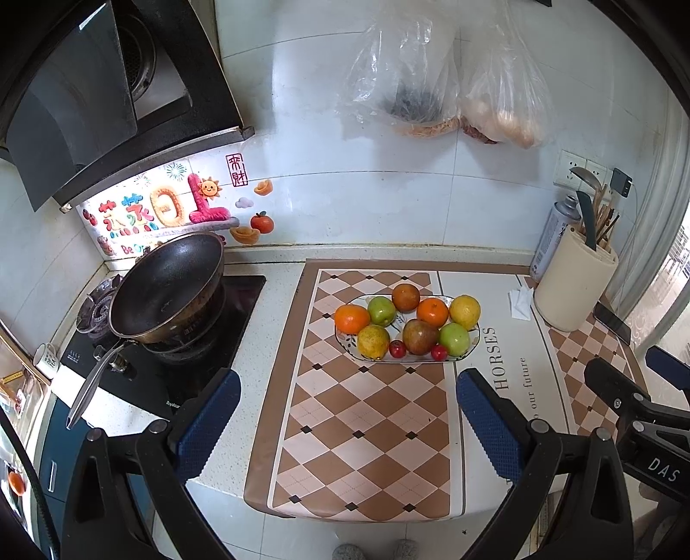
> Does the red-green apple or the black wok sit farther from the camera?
The black wok
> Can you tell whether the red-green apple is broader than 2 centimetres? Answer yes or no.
Yes
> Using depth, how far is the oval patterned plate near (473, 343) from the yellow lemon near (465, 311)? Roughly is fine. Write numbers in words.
Six centimetres
